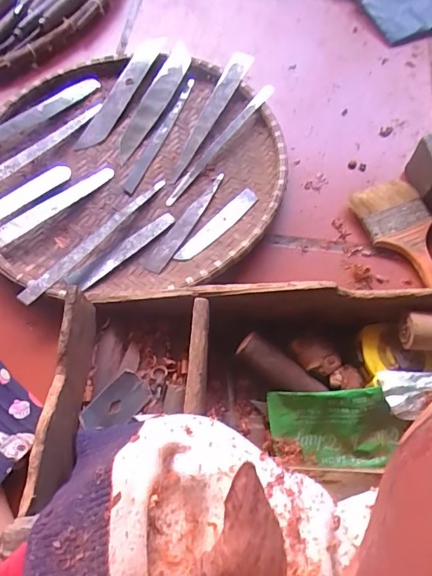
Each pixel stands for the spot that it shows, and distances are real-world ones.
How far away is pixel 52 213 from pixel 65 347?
0.703ft

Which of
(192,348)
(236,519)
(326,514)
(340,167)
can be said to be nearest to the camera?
(236,519)

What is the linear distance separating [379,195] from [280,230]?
108 mm

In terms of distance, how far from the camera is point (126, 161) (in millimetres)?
513

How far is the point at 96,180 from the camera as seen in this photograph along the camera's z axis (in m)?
0.50

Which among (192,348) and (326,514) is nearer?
(326,514)

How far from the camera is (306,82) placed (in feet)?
1.80

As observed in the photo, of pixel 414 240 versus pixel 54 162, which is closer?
pixel 414 240

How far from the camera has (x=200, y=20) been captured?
1.853 feet

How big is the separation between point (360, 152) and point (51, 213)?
346mm

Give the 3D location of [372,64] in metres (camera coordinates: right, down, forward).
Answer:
(0.194, -0.276, 0.558)

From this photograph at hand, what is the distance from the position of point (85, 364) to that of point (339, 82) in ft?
1.46

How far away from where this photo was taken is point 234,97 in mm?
539

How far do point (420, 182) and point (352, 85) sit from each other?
16.4 cm

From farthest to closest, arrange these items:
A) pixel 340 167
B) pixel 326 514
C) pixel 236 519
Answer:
pixel 340 167 > pixel 326 514 > pixel 236 519

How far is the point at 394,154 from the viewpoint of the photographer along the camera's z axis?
510 mm

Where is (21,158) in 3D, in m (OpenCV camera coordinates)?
(-0.211, -0.140, 0.490)

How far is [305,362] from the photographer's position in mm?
354

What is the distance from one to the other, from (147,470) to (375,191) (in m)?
0.37

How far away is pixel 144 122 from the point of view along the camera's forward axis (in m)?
0.52

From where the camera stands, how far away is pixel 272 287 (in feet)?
1.11

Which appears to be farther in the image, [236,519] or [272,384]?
[272,384]

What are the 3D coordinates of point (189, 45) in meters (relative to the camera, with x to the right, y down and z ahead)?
(-0.034, -0.312, 0.581)
